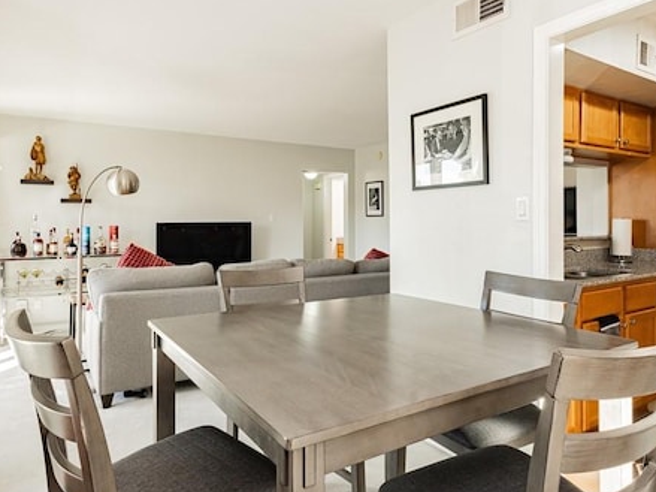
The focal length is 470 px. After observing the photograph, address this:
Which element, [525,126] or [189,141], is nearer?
[525,126]

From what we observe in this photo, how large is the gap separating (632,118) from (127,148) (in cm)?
533

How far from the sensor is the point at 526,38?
220 centimetres

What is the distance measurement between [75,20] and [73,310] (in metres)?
2.67

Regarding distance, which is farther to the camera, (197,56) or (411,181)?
(197,56)

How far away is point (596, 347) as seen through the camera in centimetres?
121

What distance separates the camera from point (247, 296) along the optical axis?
9.95 ft

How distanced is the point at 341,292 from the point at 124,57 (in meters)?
2.32

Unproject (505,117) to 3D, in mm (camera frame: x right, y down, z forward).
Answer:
(874, -630, 2299)

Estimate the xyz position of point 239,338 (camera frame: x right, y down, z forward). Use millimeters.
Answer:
(-255, 270, 1383)

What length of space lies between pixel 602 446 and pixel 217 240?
234 inches

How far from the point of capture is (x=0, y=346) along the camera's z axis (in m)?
4.77

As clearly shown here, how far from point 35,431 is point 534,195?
2.95 metres

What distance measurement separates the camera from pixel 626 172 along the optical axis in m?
3.66

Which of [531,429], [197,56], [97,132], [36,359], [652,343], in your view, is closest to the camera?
[36,359]

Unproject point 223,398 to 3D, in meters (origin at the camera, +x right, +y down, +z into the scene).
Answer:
(-0.22, 0.33, 1.01)

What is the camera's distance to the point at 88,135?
18.7ft

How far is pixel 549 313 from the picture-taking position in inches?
85.7

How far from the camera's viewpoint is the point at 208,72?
3.84 metres

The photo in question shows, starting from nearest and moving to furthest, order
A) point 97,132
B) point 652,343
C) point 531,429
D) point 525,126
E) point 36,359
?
point 36,359, point 531,429, point 525,126, point 652,343, point 97,132

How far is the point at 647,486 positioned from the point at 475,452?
423mm

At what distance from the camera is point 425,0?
2.64 m

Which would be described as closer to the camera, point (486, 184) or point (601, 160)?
point (486, 184)
